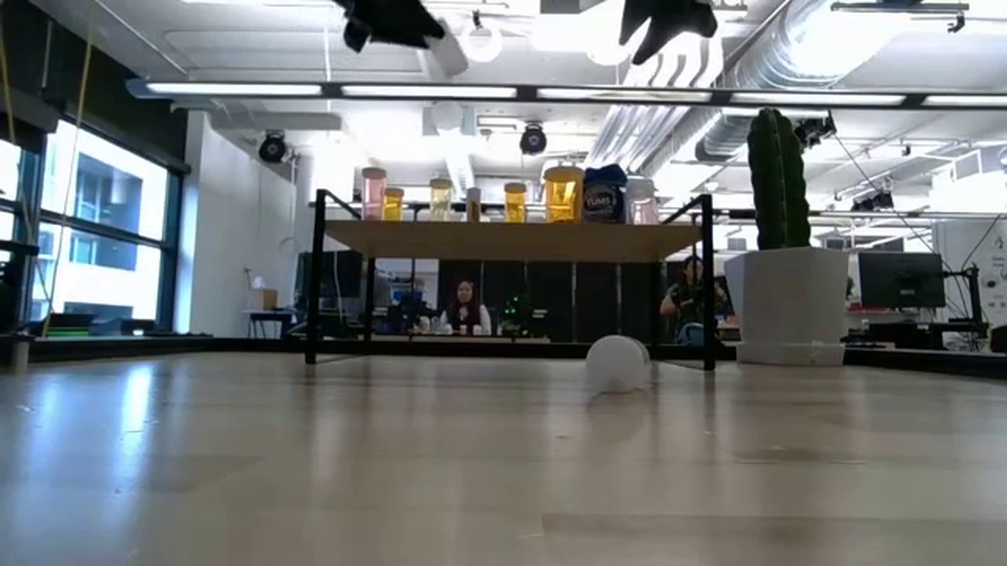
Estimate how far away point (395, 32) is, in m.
0.606
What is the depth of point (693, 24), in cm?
56.0
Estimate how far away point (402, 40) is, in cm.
60.8
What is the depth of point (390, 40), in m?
0.607
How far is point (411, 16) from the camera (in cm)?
57.0
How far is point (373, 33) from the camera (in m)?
0.599
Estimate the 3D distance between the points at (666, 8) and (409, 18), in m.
0.282
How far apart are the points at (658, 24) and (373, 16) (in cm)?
32.5
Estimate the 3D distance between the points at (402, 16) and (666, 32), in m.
0.288
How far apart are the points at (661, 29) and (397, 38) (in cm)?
30.2
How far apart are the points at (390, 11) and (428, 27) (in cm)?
4.8
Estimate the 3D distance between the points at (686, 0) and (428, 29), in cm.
28.7
